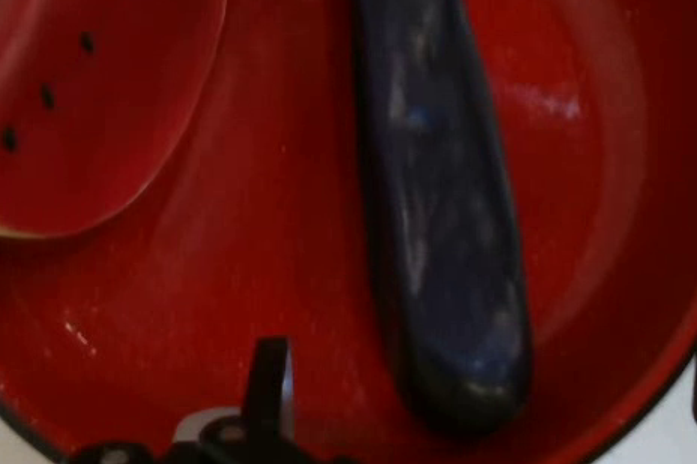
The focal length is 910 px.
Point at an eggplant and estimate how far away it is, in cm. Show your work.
Pixel: (439, 209)
Edges: (359, 143), (498, 128)
Apparent size = sqrt((498 - 359)^2 + (143 - 128)^2) = 140 px
Real size ≈ 3.8 cm
Distance from the camera = focal length * real size / apparent size = 910 * 3.8 / 140 = 24.7 cm
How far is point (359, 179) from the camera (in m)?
0.28
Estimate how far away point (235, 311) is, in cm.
26.8
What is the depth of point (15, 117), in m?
0.21
